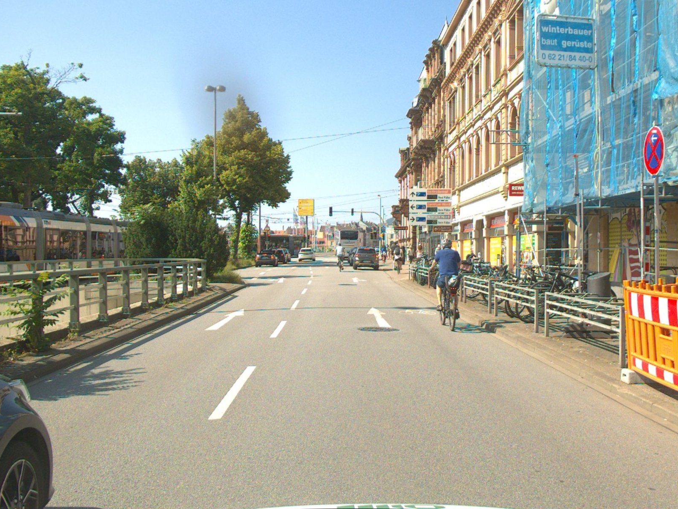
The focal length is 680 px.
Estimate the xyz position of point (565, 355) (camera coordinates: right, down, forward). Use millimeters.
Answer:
(3242, 1374, 9737)

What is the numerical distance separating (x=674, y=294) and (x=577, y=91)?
10.6 m

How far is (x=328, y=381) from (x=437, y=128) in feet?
156

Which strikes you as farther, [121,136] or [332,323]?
[121,136]

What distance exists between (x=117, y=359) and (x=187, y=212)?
2045cm

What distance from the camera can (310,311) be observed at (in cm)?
1747

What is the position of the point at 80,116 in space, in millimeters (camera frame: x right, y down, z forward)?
(-20166, -10243, 53818)

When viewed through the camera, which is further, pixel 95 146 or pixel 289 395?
pixel 95 146

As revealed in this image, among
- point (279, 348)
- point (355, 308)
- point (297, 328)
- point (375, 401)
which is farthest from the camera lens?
point (355, 308)

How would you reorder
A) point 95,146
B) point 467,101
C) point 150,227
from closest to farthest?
point 150,227, point 467,101, point 95,146

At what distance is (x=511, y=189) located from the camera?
28388 millimetres

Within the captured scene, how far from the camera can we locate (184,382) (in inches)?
333

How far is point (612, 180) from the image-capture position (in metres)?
15.2

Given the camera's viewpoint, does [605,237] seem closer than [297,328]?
No

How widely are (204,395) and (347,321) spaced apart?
25.1ft

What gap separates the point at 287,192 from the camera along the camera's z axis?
6869 cm

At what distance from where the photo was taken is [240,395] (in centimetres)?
753

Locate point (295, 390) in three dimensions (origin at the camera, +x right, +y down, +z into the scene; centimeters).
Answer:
(-48, 145, 769)

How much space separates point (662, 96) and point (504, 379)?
7177mm

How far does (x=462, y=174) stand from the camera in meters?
43.6

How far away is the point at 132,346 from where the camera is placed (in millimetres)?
12391

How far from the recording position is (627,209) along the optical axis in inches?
761

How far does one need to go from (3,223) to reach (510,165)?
21.8 m
